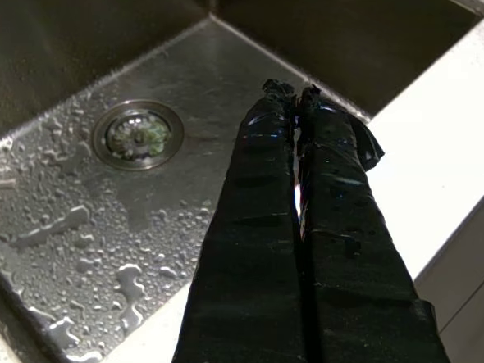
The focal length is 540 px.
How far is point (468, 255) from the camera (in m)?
0.758
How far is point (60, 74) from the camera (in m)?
0.670
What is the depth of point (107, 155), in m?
0.654
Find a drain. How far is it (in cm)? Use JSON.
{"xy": [137, 134], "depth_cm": 67.6}
